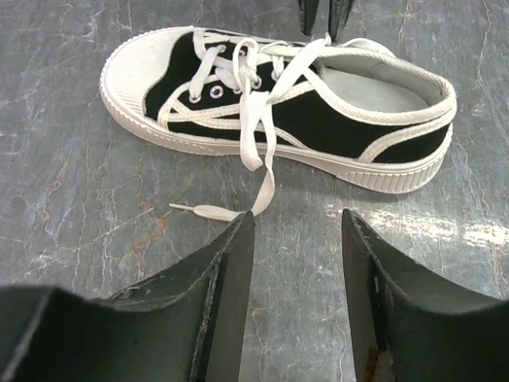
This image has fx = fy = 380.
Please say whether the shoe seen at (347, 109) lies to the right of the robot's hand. yes
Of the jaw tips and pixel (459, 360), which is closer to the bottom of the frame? pixel (459, 360)
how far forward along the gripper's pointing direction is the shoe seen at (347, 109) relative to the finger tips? 8.3 centimeters
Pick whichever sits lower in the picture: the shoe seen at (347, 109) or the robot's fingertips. the robot's fingertips
